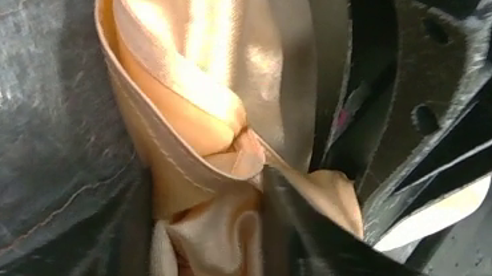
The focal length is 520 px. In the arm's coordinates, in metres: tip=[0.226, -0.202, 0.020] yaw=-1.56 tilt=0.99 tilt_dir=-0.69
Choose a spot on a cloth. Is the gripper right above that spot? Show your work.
Cloth: at (202, 13)
Going straight down, the gripper lands at: (169, 169)
Gap right in the picture ~ 0.010 m
Gap up in the picture ~ 0.047 m
Picture right, in the arm's axes = (cos(yaw), sin(yaw)) = (cos(-1.56), sin(-1.56)) = (0.011, -1.000)
Picture up, in the arm's axes = (-sin(yaw), cos(yaw)) = (1.000, 0.011)
Move = gap right * picture right + gap up * picture up = 0.010 * (0.011, -1.000) + 0.047 * (1.000, 0.011) = (0.047, -0.009) m
New position = tip + move = (0.226, -0.202) + (0.047, -0.009) = (0.273, -0.211) m
Length of the move = sqrt(0.047**2 + (-0.009)**2) = 0.048 m
Lined up (within 0.02 m)? 0.048 >= 0.02, so no
